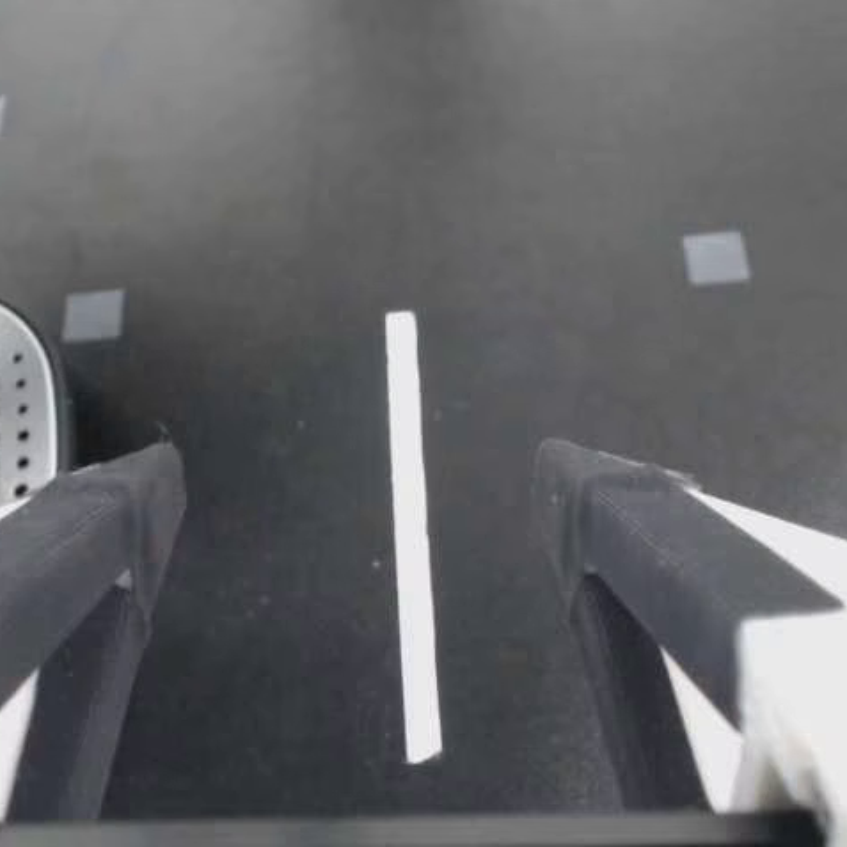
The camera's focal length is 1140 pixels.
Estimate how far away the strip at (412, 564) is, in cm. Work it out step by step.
True size ~ 14.1 cm
Endpoints: (397, 313), (424, 760)
Size in the image = sqrt((424 - 397)**2 + (760 - 313)**2) = 448 px
Depth = focal length * true size / size in the image = 1140 * 14.1 / 448 = 35.9 cm
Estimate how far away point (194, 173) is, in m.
0.405
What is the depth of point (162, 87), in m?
0.423
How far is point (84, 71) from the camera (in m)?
0.431
